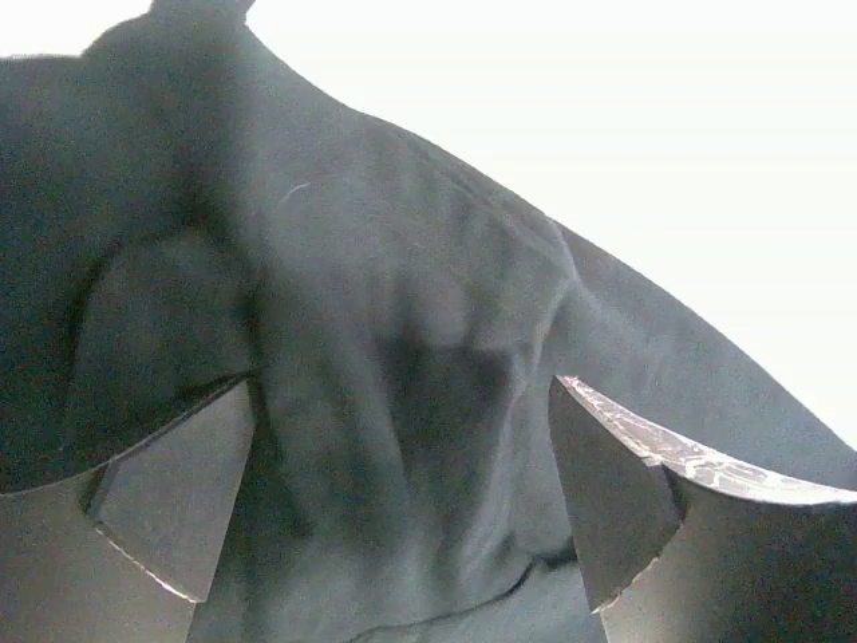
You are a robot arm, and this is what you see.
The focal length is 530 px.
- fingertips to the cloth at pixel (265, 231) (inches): 2.2
